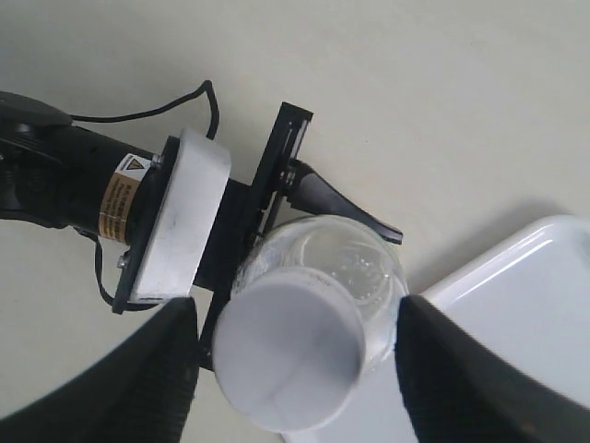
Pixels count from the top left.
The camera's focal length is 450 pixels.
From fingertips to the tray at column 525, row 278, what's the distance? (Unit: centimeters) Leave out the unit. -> 25.2
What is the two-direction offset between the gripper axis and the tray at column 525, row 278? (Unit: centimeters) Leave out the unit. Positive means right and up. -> [16.1, -8.5]
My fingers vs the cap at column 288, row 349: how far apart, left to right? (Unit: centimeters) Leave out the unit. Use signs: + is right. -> -0.3
